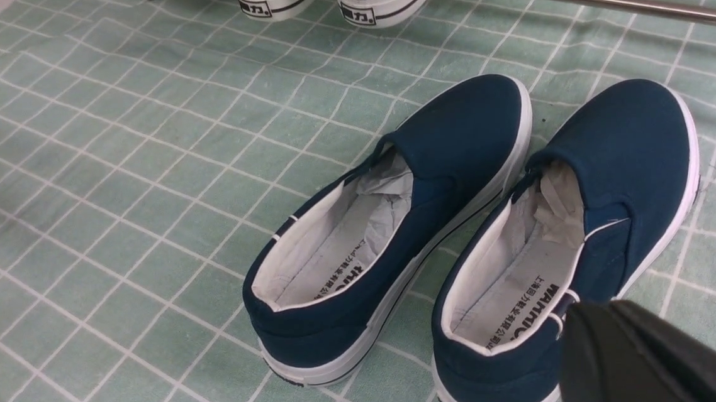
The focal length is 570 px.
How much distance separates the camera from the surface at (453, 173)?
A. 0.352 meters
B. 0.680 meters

A. 0.352 meters

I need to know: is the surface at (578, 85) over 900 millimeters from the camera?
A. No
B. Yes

A. No

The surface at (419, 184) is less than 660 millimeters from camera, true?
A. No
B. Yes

B. Yes

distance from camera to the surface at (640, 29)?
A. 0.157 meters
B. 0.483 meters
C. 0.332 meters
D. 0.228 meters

B. 0.483 meters

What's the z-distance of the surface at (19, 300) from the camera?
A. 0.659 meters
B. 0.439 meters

B. 0.439 meters

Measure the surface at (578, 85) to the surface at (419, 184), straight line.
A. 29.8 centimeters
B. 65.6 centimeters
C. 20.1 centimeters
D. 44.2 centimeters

C. 20.1 centimeters

